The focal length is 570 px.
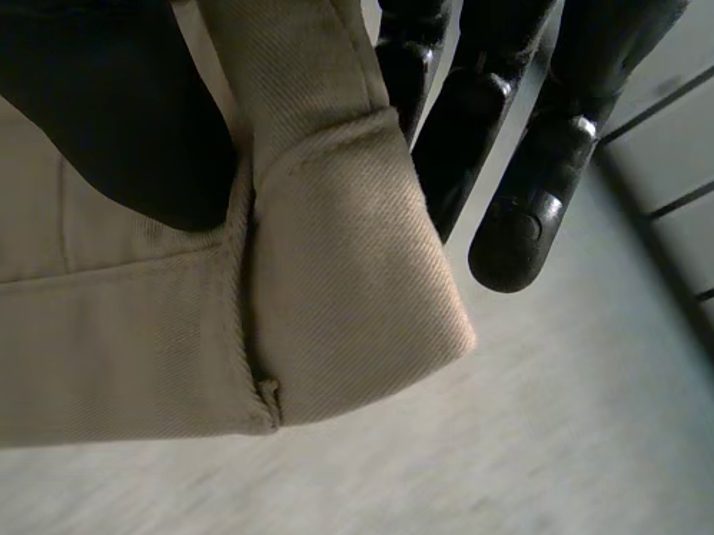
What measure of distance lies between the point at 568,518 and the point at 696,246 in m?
0.629

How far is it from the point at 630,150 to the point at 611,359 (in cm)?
43.6

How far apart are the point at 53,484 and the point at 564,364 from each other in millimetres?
700

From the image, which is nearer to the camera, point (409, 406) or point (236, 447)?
point (236, 447)

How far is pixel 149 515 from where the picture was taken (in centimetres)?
46.8

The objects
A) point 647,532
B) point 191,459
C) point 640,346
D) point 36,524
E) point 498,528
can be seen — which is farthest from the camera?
point 640,346

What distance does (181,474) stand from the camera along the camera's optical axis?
49.5 centimetres

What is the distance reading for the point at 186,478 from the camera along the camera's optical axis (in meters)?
0.496

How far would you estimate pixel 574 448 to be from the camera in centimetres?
79.3

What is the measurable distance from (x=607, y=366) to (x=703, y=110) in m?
0.492

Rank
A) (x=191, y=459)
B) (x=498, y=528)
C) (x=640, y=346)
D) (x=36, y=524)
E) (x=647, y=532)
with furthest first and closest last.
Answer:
(x=640, y=346)
(x=647, y=532)
(x=498, y=528)
(x=191, y=459)
(x=36, y=524)

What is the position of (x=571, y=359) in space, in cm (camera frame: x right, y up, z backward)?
(32.9, -14.2, -87.6)

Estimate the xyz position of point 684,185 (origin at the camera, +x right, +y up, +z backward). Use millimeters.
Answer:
(610, 153, -1072)

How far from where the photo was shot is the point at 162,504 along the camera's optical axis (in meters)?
0.477

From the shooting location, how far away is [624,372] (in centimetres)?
94.0

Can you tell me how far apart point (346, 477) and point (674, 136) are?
0.889 m

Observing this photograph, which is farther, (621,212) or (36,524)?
(621,212)

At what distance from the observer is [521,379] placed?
0.794 metres

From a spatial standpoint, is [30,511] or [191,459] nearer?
[30,511]

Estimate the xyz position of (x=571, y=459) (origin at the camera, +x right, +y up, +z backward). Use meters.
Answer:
(0.294, -0.265, -0.779)

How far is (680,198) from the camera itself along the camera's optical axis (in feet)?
3.561

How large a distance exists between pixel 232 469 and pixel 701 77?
100.9 cm

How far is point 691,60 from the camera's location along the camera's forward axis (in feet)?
3.290
